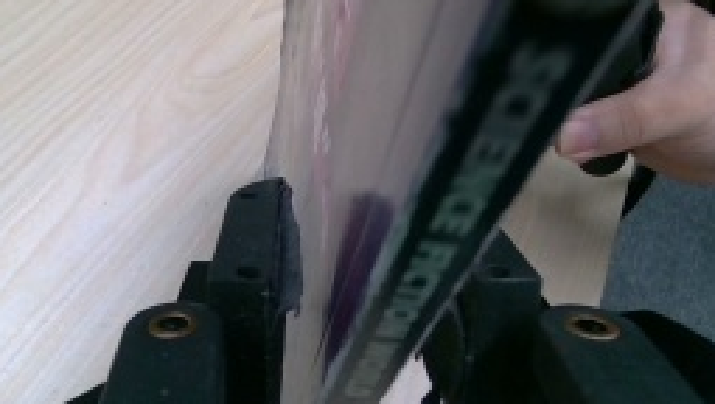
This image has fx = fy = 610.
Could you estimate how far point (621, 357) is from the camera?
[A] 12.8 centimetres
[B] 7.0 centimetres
[B]
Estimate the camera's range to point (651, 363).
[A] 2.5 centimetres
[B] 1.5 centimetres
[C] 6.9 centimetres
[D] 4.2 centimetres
[C]
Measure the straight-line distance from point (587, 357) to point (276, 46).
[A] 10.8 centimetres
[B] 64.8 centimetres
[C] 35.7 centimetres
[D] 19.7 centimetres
[C]
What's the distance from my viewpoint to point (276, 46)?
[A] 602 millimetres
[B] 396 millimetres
[B]
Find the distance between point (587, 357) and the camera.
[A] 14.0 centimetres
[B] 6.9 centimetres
[B]
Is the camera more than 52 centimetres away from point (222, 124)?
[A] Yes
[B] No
[B]
